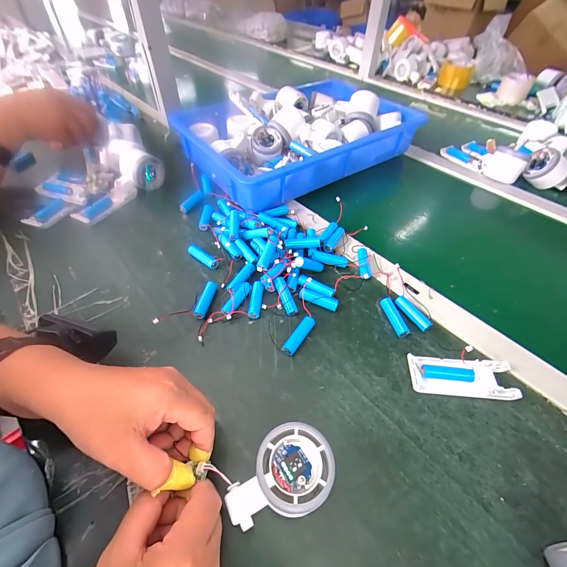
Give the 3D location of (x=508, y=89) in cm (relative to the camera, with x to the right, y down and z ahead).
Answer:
(63.7, -54.8, 84.0)

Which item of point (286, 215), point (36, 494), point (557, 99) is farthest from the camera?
point (557, 99)

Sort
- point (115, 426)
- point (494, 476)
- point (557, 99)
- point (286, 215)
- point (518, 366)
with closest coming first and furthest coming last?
point (115, 426) < point (494, 476) < point (518, 366) < point (286, 215) < point (557, 99)

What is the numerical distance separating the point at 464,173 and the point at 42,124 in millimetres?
802

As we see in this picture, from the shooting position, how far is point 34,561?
0.189m

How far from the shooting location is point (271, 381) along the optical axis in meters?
0.311

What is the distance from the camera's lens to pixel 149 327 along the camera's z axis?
1.128 feet

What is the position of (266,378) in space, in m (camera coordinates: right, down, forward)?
(-0.018, 0.101, 0.313)

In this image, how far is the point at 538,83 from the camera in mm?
868

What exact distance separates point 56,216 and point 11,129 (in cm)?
21.3

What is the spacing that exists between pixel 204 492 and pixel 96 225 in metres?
0.429

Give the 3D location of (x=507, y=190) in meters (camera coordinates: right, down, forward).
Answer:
(0.428, -0.177, 0.563)

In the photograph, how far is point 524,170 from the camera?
1.778 feet

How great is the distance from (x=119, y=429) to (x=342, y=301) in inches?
10.65

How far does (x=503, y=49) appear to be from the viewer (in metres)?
0.851

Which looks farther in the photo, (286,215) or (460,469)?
(286,215)

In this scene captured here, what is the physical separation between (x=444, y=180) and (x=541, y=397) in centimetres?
44.9

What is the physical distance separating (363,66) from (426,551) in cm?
115.2

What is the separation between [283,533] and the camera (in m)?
0.231

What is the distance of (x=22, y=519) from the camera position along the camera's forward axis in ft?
0.663

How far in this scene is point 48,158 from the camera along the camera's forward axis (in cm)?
57.6

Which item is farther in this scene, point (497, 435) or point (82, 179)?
point (82, 179)

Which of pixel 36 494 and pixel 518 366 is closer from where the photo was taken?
pixel 36 494
